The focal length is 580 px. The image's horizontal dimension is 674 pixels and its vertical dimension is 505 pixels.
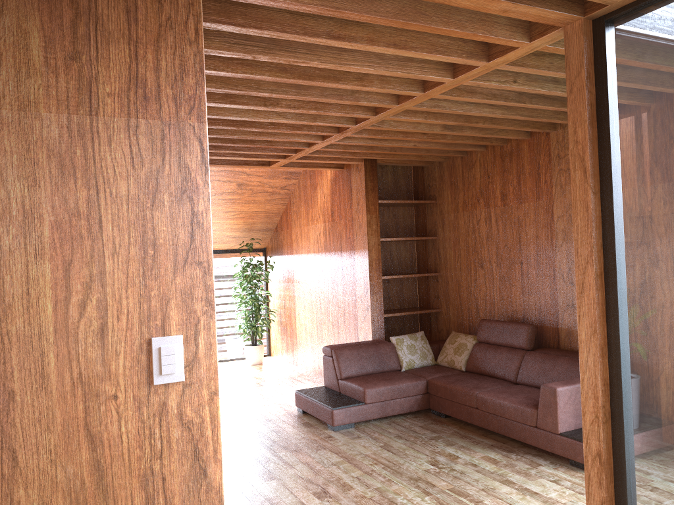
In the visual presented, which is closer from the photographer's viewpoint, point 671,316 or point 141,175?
point 141,175

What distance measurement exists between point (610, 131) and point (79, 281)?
203cm

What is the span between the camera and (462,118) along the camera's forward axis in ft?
13.8

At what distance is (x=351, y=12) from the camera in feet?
7.29

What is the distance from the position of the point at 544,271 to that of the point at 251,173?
3596 millimetres

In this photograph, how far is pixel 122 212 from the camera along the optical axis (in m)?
1.53

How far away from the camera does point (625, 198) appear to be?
2329mm

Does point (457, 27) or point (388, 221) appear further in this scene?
point (388, 221)

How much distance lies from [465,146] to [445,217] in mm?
915

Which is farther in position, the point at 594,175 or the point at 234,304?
the point at 234,304

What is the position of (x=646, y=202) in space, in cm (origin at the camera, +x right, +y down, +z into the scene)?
(116, -20, 225)

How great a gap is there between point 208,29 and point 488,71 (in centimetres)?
142

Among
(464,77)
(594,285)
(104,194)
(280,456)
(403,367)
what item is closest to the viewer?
(104,194)

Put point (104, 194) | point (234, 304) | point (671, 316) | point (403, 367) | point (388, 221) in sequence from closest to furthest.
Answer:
point (104, 194)
point (671, 316)
point (403, 367)
point (388, 221)
point (234, 304)

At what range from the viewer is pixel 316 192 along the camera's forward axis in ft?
22.1

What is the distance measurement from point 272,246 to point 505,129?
4205 millimetres

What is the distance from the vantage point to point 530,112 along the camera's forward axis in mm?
4141

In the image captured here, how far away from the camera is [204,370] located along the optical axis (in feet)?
5.31

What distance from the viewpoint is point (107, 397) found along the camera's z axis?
1504 mm

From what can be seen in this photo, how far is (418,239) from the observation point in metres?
5.99

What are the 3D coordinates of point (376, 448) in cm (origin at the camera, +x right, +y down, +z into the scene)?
(22, 137, 415)

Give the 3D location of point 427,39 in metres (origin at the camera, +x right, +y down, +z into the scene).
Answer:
(0.38, -1.01, 2.72)

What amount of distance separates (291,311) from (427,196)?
2.47 metres
